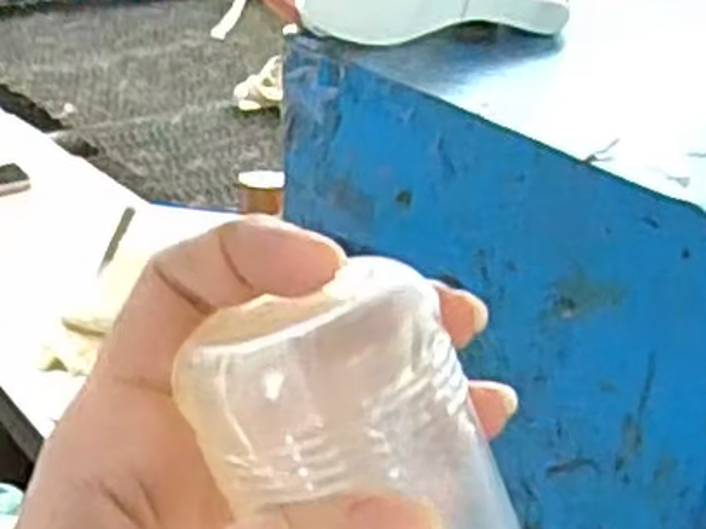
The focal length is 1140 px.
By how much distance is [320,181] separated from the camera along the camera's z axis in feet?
3.03

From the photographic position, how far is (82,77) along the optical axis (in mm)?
2003

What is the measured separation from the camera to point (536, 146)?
28.33 inches

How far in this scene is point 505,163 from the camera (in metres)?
0.74

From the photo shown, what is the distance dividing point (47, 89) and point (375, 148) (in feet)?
3.95

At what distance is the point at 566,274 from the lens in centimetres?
72.2

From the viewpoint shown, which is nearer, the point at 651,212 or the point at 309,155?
the point at 651,212

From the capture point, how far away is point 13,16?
2313 millimetres

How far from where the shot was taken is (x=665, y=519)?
705 millimetres

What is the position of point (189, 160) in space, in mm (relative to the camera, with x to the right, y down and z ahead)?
(-240, -153, 1683)

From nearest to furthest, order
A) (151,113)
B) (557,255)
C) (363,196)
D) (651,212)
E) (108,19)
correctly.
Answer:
(651,212) < (557,255) < (363,196) < (151,113) < (108,19)

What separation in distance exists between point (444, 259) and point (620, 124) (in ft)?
0.52

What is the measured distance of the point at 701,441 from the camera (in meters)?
0.67

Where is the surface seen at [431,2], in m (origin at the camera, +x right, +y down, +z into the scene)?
(0.060, -0.202, 0.876)

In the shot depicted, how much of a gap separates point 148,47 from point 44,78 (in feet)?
0.86

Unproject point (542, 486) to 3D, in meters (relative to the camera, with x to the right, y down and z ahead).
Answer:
(0.131, 0.154, 0.785)

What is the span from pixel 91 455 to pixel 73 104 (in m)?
1.72

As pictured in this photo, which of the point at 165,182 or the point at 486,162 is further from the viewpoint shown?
the point at 165,182

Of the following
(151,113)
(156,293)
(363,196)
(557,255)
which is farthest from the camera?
(151,113)

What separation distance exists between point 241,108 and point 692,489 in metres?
1.21

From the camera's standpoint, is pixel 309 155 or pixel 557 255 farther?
pixel 309 155

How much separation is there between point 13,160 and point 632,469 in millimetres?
1074

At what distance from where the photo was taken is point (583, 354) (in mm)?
723
